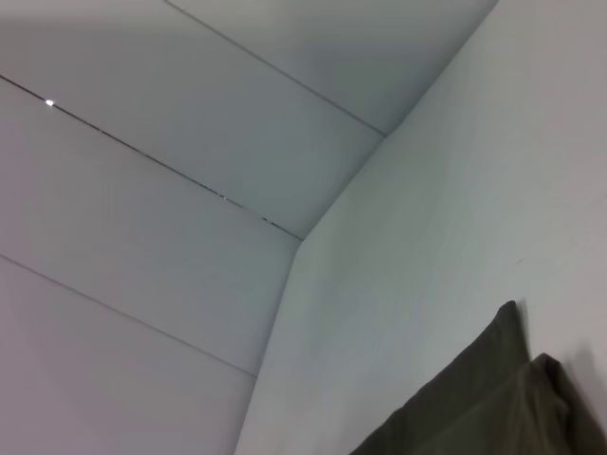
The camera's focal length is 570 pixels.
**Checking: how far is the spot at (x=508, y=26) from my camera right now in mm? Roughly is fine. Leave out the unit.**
817

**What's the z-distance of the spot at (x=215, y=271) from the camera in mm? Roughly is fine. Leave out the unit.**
1253

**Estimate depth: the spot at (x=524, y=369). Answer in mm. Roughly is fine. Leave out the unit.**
405

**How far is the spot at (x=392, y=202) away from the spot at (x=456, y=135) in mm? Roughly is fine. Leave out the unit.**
157

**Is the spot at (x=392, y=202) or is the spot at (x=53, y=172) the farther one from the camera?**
spot at (x=53, y=172)

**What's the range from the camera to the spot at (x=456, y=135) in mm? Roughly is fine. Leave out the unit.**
790

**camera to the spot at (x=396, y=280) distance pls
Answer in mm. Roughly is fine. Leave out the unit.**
718

